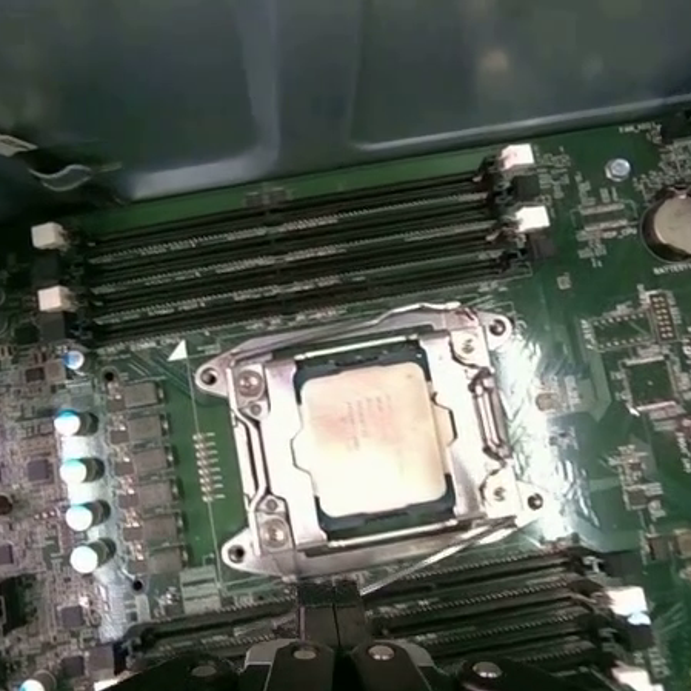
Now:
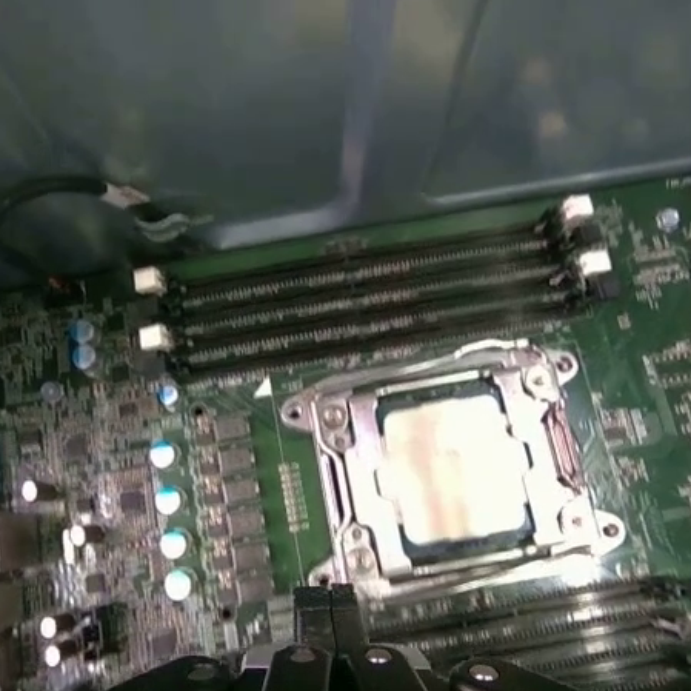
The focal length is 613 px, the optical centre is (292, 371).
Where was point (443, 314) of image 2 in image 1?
[371, 273]
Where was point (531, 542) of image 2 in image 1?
[451, 514]
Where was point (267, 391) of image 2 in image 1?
[181, 355]
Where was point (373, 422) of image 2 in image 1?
[290, 389]
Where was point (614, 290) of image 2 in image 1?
[551, 248]
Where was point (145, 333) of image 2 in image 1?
[43, 294]
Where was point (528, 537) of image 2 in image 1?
[448, 509]
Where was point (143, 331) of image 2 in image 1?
[42, 292]
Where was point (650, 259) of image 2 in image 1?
[596, 212]
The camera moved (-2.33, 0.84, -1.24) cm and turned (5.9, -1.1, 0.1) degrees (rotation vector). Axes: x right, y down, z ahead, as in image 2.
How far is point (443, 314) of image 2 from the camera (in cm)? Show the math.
In image 1: (371, 273)
Lens distortion: small
Without the rotation = (371, 273) rotated by (-5.9, 1.1, -0.1) degrees = (382, 337)
Disparity in x = 382 - 443 = -61 px
Pixels from centre = 382 - 292 = 90 px
Depth = (focal length * move right - pixels from centre * move ahead) / disparity = (613 * (-2.33) - 90 * (-1.24)) / (-61) = (-1428.29 - (-111.6)) / (-61) = -1316.69 / (-61) = 21.6 cm
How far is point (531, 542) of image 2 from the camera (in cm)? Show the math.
In image 1: (451, 514)
Lens distortion: small
Without the rotation = (451, 514) rotated by (-5.9, 1.1, -0.1) degrees = (469, 583)
Disparity in x = 469 - 531 = -62 px
Pixels from centre = 469 - 292 = 177 px
Depth = (focal length * move right - pixels from centre * move ahead) / disparity = (613 * (-2.33) - 177 * (-1.24)) / (-62) = (-1428.29 - (-219.48)) / (-62) = -1208.81 / (-62) = 19.5 cm
